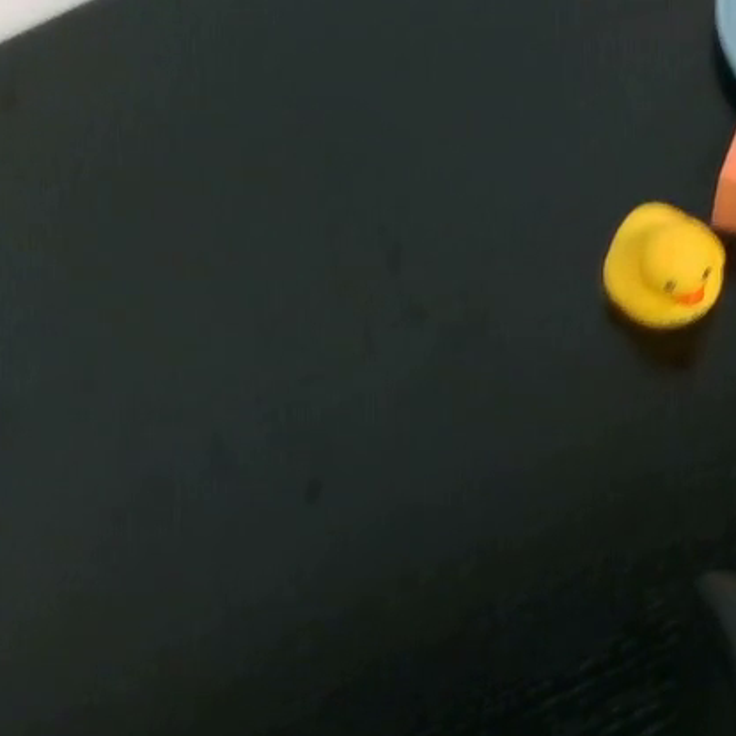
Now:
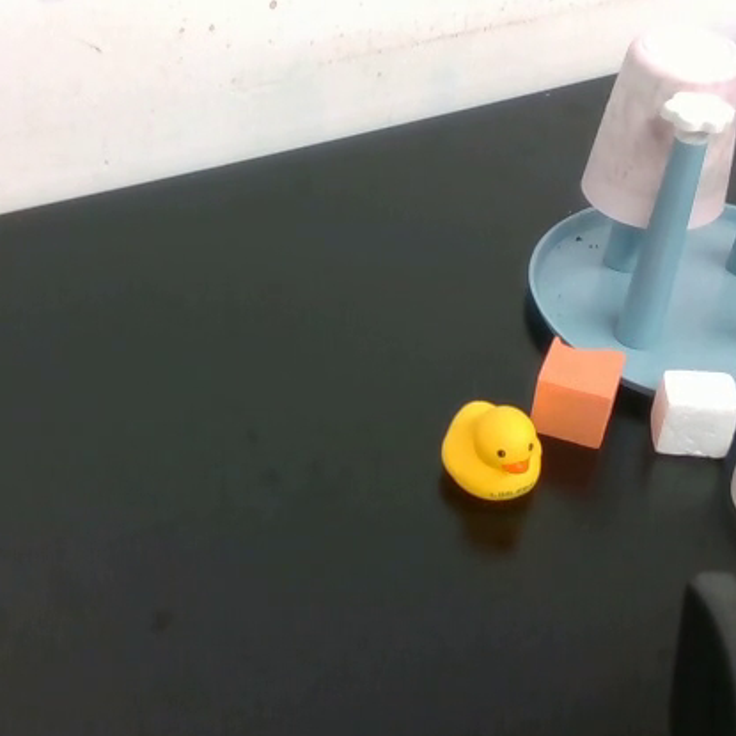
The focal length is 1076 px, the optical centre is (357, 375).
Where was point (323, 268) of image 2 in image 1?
[467, 22]
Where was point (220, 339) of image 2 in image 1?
[354, 138]
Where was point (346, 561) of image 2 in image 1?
[499, 413]
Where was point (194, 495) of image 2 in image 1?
[337, 343]
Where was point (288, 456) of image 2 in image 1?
[433, 287]
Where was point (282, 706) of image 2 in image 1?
[437, 582]
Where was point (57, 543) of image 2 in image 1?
[207, 407]
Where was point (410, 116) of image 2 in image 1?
out of view
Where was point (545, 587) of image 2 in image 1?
[720, 434]
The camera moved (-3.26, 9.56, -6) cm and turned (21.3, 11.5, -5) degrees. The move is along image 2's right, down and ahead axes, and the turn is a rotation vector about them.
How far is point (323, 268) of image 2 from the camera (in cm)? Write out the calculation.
Same point in image 1: (467, 22)
Lens distortion: small
Corrected for the turn = (467, 22) rotated by (-21.3, -11.5, 5) degrees = (260, 436)
Disparity in y = 436 - 268 = 168 px
Pixels from centre = 436 - 375 = 61 px
Depth = (focal length × move down - pixels from centre × move ahead) / disparity = (1076 × 9.56 - 61 × (-6)) / 168 = (10286.56 - (-366)) / 168 = 10652.56 / 168 = 63.4 cm
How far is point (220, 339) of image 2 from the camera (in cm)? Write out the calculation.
Same point in image 1: (354, 138)
Lens distortion: small
Corrected for the turn = (354, 138) rotated by (-21.3, -11.5, 5) degrees = (137, 534)
Disparity in y = 534 - 339 = 195 px
Pixels from centre = 534 - 375 = 159 px
Depth = (focal length × move down - pixels from centre × move ahead) / disparity = (1076 × 9.56 - 159 × (-6)) / 195 = (10286.56 - (-954)) / 195 = 11240.56 / 195 = 57.6 cm
